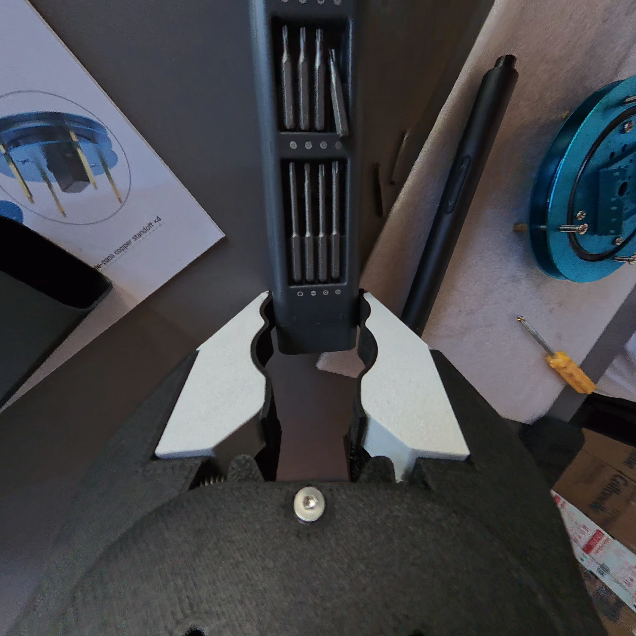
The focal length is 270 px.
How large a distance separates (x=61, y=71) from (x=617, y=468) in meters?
2.74

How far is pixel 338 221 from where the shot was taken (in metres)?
0.11

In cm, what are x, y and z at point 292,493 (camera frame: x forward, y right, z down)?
(5.2, -0.5, 3.4)

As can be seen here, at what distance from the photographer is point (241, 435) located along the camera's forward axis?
0.07 meters

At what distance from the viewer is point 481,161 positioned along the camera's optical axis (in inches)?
5.75

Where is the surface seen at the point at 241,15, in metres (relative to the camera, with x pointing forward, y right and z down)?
(0.111, -0.032, -0.125)

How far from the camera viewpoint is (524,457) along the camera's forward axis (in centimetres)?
6.1

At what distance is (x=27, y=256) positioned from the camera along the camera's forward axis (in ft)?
0.32

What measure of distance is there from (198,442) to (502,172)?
8.67 inches

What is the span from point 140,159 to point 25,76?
1.54 inches

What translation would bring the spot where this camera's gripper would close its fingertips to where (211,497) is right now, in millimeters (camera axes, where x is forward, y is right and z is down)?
(-102, -20, 49)

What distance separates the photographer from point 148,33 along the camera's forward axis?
0.341 feet

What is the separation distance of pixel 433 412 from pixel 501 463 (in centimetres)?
1.7

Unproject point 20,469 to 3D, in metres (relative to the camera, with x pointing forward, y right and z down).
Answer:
(0.143, -0.160, 0.081)

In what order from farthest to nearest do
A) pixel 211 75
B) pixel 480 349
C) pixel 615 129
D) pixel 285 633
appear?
pixel 480 349
pixel 615 129
pixel 211 75
pixel 285 633

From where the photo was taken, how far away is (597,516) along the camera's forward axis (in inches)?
65.69

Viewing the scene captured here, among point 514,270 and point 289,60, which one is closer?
point 289,60

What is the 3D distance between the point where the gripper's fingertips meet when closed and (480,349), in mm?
158

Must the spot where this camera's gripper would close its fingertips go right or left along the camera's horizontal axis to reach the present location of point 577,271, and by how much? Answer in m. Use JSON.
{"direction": "right", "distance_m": 0.180}

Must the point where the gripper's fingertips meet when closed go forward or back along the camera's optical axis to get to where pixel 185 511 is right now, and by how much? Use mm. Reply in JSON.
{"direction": "back", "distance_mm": 103}

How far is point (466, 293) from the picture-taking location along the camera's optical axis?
7.74 inches

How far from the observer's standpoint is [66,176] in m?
0.11

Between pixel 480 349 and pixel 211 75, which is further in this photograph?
pixel 480 349

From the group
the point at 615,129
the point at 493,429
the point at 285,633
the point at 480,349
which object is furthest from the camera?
the point at 480,349

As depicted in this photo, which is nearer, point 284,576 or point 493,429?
point 284,576

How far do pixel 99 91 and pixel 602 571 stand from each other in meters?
2.78

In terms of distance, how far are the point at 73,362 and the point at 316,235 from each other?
0.14m
